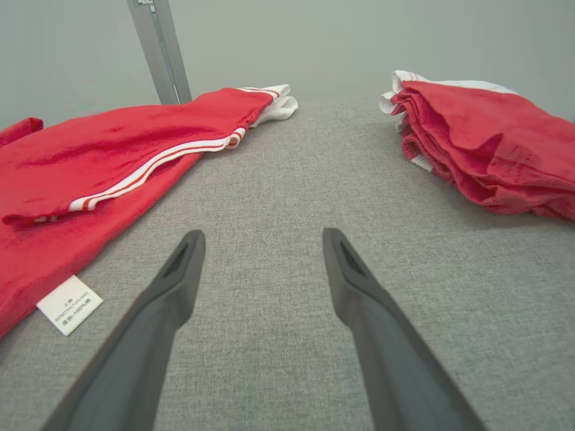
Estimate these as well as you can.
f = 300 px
| viewer distance to point x=345, y=79 (inches) | 26.7 |
| estimated 3D distance, point x=77, y=85 to point x=345, y=79 (inches) | 23.6 |
| point x=235, y=410 z-depth (inches) | 5.1 |
| point x=69, y=194 depth from viewpoint (inches) | 8.2 |
| point x=207, y=360 camera range (inches) | 5.7 |
